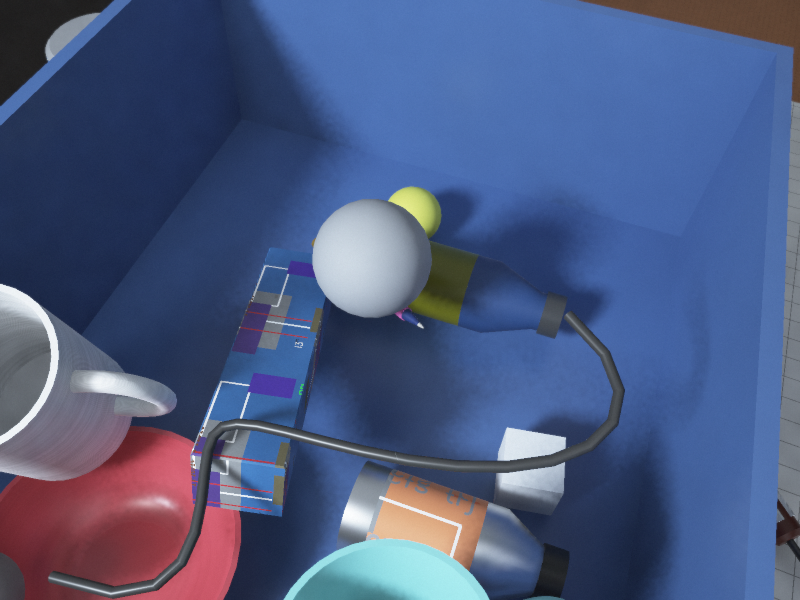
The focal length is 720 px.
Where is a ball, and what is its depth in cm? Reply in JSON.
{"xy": [372, 258], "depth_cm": 37.3}
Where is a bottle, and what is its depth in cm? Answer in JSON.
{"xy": [454, 532], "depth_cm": 37.3}
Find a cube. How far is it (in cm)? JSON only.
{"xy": [533, 483], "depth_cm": 40.7}
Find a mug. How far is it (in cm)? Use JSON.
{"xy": [63, 408], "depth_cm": 31.7}
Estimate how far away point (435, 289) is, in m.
0.48
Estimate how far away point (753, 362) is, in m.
0.31
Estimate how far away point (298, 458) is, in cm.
44.8
